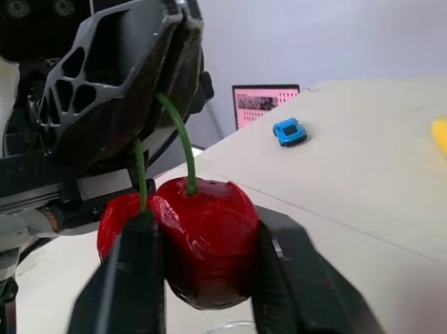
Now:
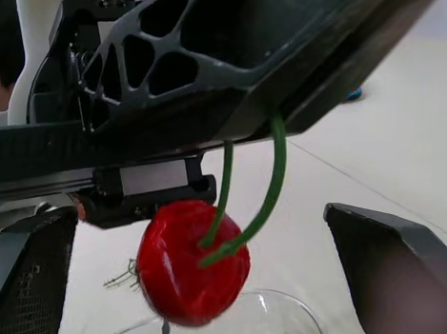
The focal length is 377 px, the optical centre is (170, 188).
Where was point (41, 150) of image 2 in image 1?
[19, 177]
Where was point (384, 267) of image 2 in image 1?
on the gripper
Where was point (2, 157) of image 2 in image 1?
out of view
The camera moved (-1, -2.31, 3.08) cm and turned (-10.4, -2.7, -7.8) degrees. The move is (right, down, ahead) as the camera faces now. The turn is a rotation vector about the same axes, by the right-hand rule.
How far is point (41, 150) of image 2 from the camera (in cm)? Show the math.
Same point in image 1: (19, 177)
Lens distortion: small
Without the rotation = (19, 177) rotated by (10.4, 2.7, 7.8) degrees = (43, 89)
Shift in y = 89 - 150 = -61 px
Pixels from centre = 89 - 188 = -99 px
Depth = (focal length · move down - pixels from centre · move ahead) / shift = (377 · (-2.31) - (-99) · 3.08) / (-61) = (-870.87 - (-304.92)) / (-61) = -565.95 / (-61) = 9.3 cm
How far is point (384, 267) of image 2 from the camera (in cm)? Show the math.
Same point in image 1: it moves with the camera, so can't triangulate
Depth by eye ≈ 7.4 cm
